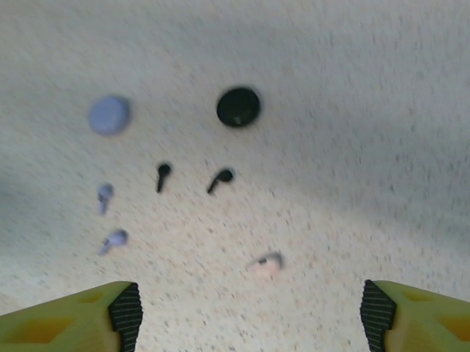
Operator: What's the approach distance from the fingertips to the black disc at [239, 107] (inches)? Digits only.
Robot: 11.1
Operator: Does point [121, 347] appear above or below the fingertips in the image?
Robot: below
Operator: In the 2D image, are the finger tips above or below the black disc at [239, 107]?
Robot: below
